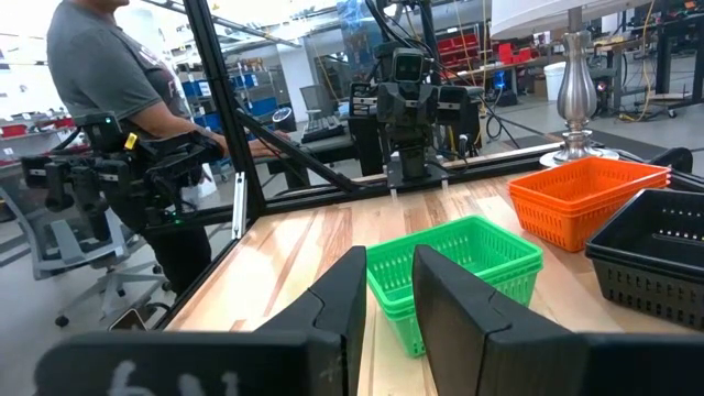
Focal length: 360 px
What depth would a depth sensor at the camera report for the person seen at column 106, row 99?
Approximately 87.3 centimetres
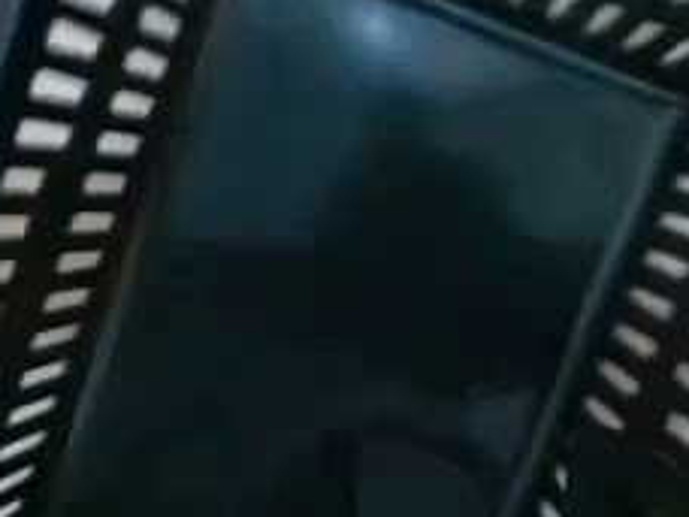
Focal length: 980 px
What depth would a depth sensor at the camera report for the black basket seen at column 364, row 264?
Approximately 17.8 centimetres
